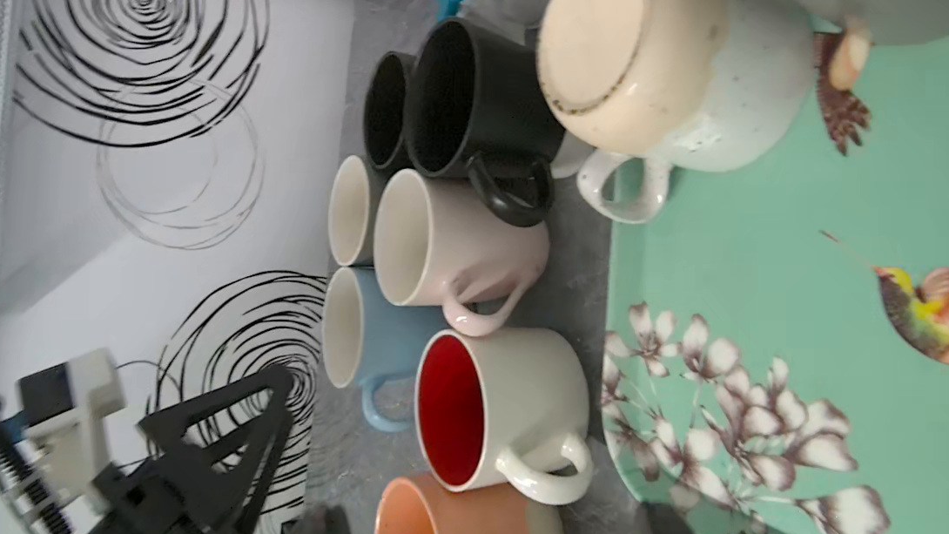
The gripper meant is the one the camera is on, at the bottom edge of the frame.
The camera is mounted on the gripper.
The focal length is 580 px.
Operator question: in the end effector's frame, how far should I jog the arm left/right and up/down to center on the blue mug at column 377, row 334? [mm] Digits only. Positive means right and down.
[-74, 174]
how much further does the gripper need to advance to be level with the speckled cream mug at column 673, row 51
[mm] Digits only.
155
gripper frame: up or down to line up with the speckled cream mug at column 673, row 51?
up
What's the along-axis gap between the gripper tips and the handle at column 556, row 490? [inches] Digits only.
5.6
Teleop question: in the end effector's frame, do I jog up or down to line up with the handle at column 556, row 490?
down
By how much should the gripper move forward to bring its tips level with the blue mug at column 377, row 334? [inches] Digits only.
10.3
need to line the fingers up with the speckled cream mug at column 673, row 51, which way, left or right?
right
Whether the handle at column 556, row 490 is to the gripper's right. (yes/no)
yes
